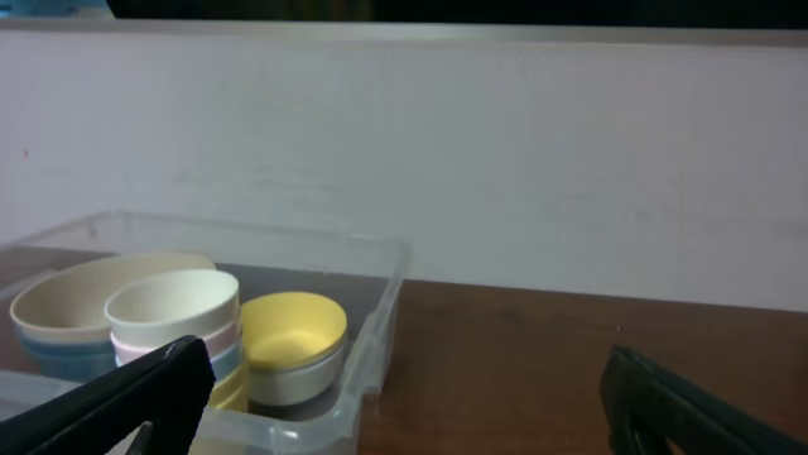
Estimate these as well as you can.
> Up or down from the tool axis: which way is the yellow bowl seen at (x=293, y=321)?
It's down.
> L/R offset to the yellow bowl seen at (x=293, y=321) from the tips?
Roughly 4.7 inches left.
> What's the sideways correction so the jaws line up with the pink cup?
About 4.3 inches left, I think.
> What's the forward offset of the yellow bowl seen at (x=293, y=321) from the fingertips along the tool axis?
11.4 inches in the pointing direction.
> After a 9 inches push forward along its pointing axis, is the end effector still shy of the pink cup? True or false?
false
